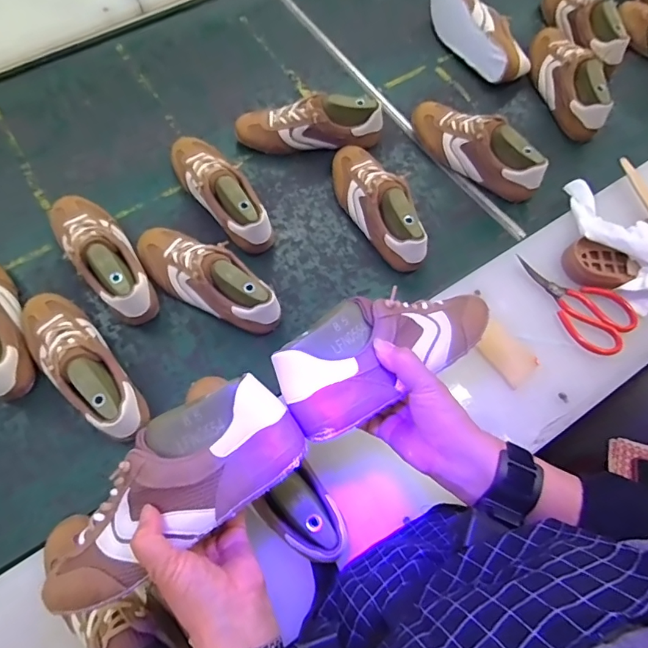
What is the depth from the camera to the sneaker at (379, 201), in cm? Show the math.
Opposite edges: (337, 151), (425, 258)
Physical size across the view ≈ 22.9 cm
Size in the image = √((425 - 337)² + (258 - 151)²) = 139 px
Focal length ≈ 460 px
Depth = focal length · physical size / size in the image = 460 · 22.9 / 139 = 75.8 cm
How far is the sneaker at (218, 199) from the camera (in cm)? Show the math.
Opposite edges: (176, 140), (272, 246)
Physical size across the view ≈ 24.0 cm
Size in the image = √((272 - 176)² + (246 - 140)²) = 143 px
Depth = focal length · physical size / size in the image = 460 · 24.0 / 143 = 77.2 cm
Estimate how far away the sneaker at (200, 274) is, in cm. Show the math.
Opposite edges: (137, 241), (281, 309)
Physical size across the view ≈ 24.2 cm
Size in the image = √((281 - 137)² + (309 - 241)²) = 159 px
Depth = focal length · physical size / size in the image = 460 · 24.2 / 159 = 70.0 cm
